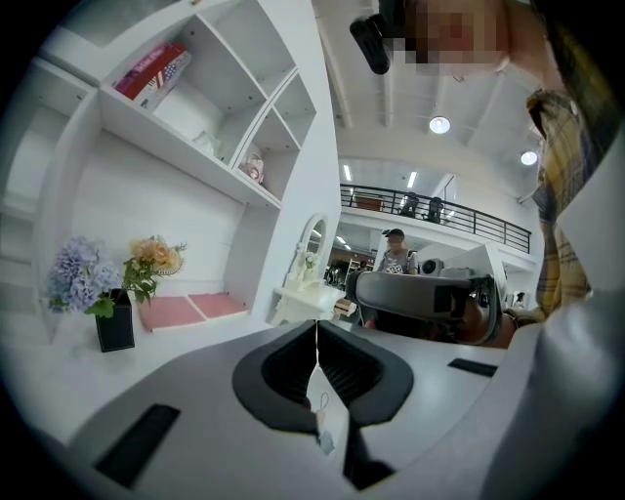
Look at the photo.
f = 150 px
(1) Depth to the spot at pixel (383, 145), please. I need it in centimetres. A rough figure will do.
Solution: The depth is 396 cm.
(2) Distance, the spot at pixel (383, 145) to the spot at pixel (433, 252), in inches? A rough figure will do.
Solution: Somewhere around 149 in.
